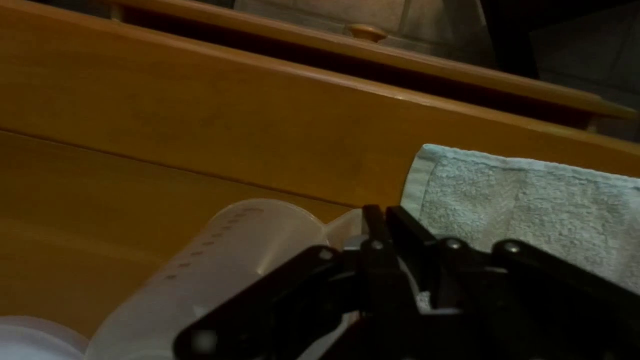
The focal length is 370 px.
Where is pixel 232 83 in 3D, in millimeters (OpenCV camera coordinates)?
(-62, -67, 249)

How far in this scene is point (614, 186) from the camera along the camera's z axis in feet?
0.830

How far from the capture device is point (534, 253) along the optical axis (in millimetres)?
118

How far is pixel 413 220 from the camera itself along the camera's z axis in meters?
0.150

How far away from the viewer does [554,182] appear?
254 millimetres

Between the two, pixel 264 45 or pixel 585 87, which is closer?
pixel 264 45

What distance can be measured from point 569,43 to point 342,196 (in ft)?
3.489

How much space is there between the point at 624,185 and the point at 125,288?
37.8 centimetres

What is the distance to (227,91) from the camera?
0.250 m

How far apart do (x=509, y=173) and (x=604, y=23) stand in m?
1.050

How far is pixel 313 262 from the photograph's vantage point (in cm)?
11.5

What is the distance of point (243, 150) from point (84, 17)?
0.444 feet

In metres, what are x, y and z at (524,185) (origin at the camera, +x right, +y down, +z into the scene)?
(0.140, 0.002, 0.255)

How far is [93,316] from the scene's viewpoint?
0.304 metres

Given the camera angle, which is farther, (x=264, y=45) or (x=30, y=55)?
(x=264, y=45)

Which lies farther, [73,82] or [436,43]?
[436,43]

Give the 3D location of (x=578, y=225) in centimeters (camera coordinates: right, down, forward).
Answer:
(18.1, 3.1, 26.1)

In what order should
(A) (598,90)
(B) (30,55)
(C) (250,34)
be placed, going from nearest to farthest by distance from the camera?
(B) (30,55) → (C) (250,34) → (A) (598,90)

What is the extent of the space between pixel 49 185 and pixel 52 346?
13.5cm

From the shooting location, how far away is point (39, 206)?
277 millimetres

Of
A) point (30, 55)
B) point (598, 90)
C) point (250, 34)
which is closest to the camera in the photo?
point (30, 55)

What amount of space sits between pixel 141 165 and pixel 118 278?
0.098m

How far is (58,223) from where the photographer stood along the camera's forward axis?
0.281 meters
